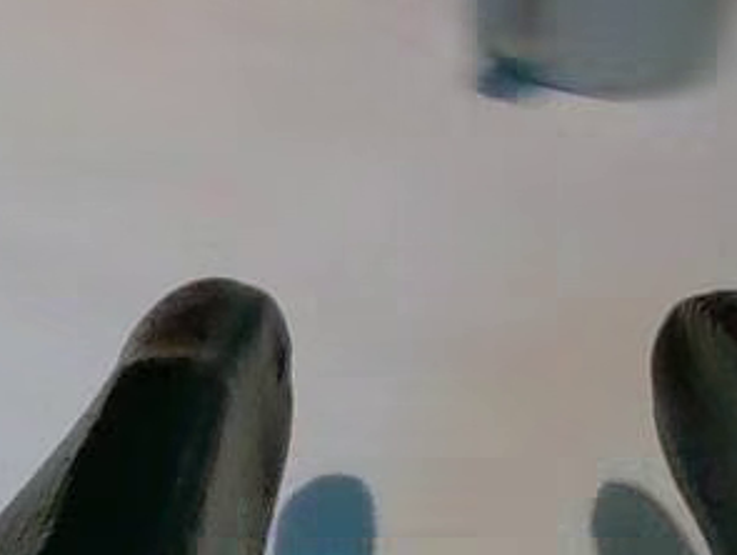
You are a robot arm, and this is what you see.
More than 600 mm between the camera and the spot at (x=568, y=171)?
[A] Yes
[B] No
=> [B]
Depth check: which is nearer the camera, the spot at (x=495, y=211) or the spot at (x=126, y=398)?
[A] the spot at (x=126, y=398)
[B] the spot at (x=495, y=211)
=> [A]
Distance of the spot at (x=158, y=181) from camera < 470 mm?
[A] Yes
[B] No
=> [A]
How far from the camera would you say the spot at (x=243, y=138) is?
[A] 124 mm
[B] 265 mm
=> [B]
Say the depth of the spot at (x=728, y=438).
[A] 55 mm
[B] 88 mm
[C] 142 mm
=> [B]
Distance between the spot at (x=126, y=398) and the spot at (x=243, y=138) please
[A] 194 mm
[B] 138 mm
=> [A]
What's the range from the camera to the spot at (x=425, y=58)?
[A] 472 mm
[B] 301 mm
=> [B]
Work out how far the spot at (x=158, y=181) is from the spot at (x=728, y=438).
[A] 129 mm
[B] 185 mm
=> [B]
